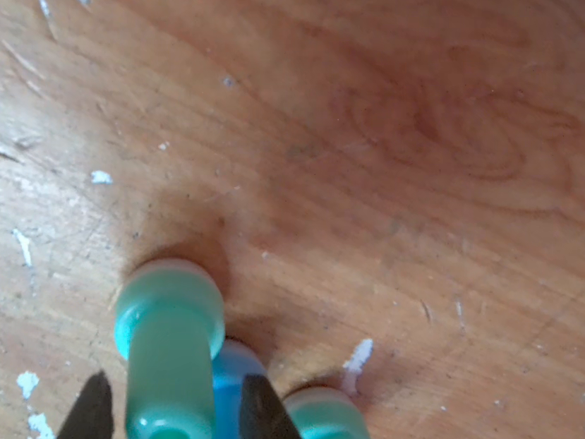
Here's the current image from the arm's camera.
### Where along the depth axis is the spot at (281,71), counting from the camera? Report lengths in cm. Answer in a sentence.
The distance from the camera to the spot at (281,71) is 9.6 cm.

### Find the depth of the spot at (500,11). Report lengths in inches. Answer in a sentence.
The z-distance from the camera to the spot at (500,11) is 4.0 in.

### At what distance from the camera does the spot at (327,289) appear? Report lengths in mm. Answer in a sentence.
The distance from the camera to the spot at (327,289) is 131 mm.

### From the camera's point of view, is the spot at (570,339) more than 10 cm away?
Yes.

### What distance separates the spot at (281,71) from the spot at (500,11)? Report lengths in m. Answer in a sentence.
Measured in 3D, the distance from the spot at (281,71) to the spot at (500,11) is 0.044 m.

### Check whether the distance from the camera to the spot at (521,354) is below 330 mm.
Yes.

